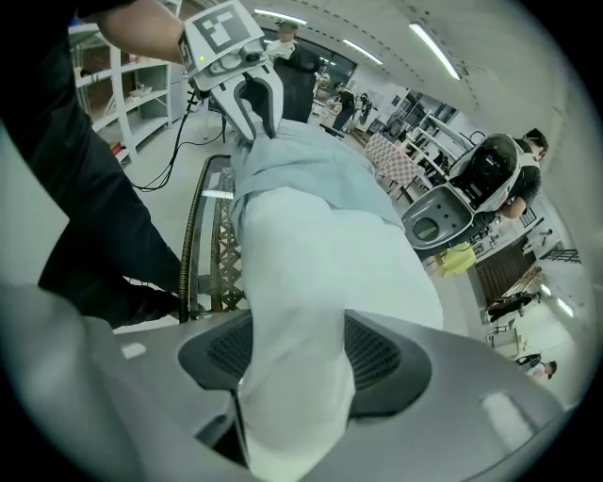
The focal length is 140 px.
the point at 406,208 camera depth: 244 cm.
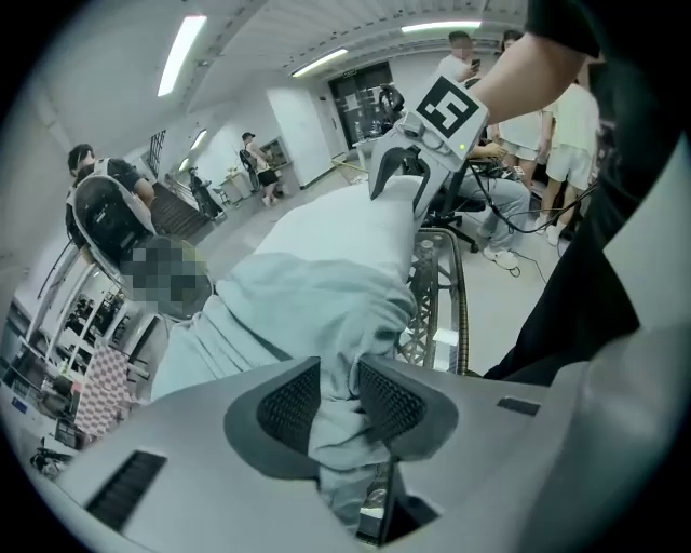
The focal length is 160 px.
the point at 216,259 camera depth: 233 cm.
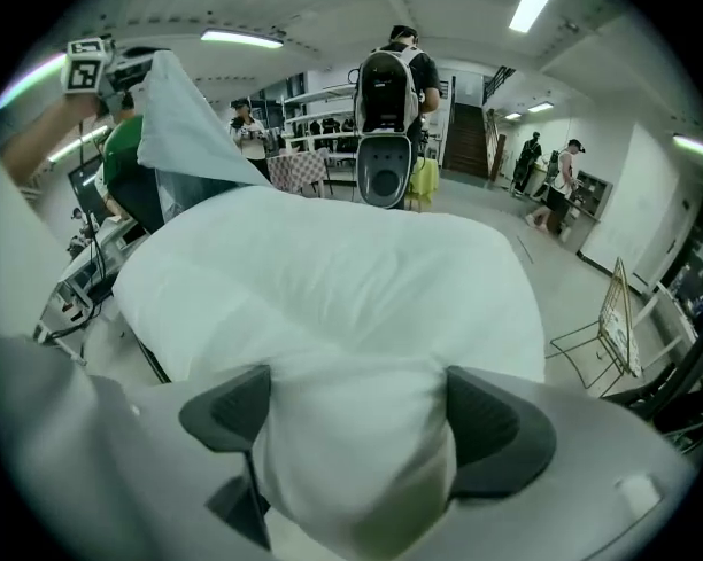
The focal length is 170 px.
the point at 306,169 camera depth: 210 cm.
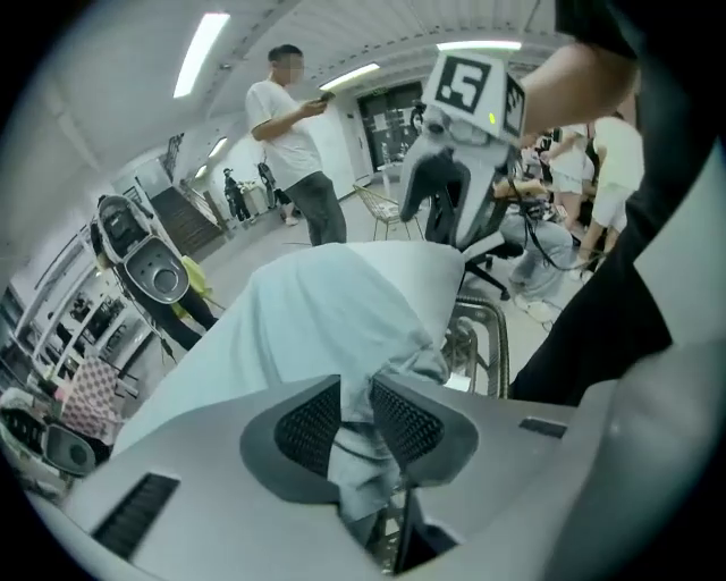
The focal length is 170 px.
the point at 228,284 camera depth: 205 cm.
